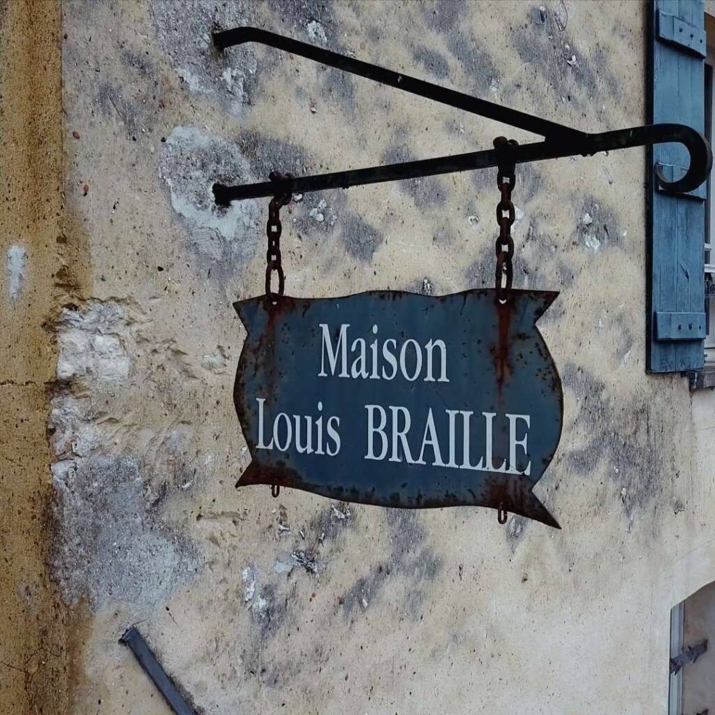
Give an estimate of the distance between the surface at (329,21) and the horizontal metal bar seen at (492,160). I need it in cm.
The surface at (329,21) and the horizontal metal bar seen at (492,160) are 110 centimetres apart.
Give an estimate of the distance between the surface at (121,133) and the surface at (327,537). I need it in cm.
The surface at (121,133) and the surface at (327,537) are 118 centimetres apart.
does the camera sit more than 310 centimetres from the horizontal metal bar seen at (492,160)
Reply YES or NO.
NO
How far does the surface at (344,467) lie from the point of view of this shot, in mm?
The camera is separated from the surface at (344,467) by 2601 millimetres.
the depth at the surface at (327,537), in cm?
The range from the camera to the surface at (327,537) is 343 centimetres.
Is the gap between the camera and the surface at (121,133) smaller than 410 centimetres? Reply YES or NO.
YES
